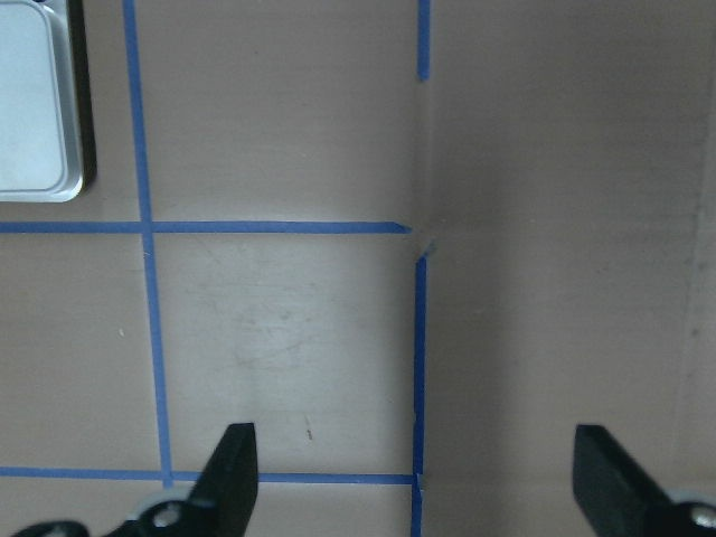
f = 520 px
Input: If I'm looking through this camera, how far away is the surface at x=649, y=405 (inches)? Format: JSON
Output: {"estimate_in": 19.1}
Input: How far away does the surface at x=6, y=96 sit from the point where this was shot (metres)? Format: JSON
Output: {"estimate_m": 0.410}
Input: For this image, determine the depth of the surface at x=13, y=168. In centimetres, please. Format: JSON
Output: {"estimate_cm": 41.9}
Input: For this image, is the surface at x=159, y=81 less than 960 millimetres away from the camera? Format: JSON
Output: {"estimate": true}
